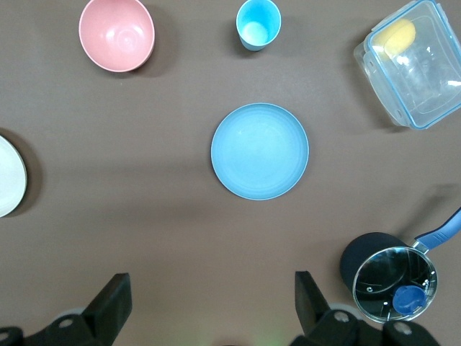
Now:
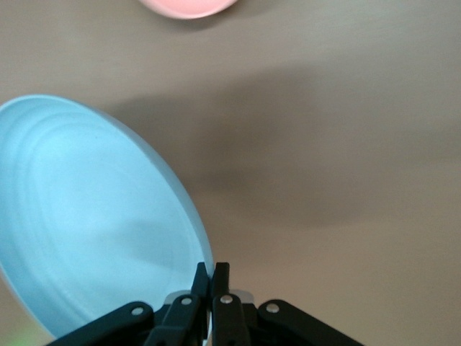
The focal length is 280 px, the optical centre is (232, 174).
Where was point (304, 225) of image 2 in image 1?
[169, 204]
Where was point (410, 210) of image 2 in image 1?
[231, 198]
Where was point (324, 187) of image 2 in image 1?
[182, 178]
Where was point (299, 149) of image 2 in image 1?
[169, 153]
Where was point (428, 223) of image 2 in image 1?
[240, 207]
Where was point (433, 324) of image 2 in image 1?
[249, 282]
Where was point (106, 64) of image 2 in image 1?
[58, 85]
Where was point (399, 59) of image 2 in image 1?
[221, 111]
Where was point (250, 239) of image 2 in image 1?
[134, 212]
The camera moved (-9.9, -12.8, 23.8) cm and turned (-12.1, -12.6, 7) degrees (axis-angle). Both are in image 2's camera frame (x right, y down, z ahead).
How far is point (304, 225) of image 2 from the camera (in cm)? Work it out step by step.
Match in image 1: (169, 204)
Lens distortion: small
With the camera's turn undone = (169, 204) rotated by (12.1, 12.6, -7) degrees = (232, 148)
Parallax in y = 148 - 225 = -77 px
Pixels from centre = 148 - 174 = -26 px
Depth = (focal length * move down - pixels from centre * move ahead) / parallax = (280 * (-12.8) - (-26) * 23.8) / (-77) = (-3584 - (-618.8)) / (-77) = -2965.2 / (-77) = 38.5 cm
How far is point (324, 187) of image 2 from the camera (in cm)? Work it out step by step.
Match in image 1: (182, 178)
Lens distortion: small
With the camera's turn undone = (182, 178) rotated by (12.1, 12.6, -7) degrees = (241, 121)
Parallax in x = 241 - 324 = -83 px
Pixels from centre = 241 - 232 = 9 px
Depth = (focal length * move right - pixels from centre * move ahead) / parallax = (280 * (-9.9) - 9 * 23.8) / (-83) = (-2772 - 214.2) / (-83) = -2986.2 / (-83) = 36.0 cm
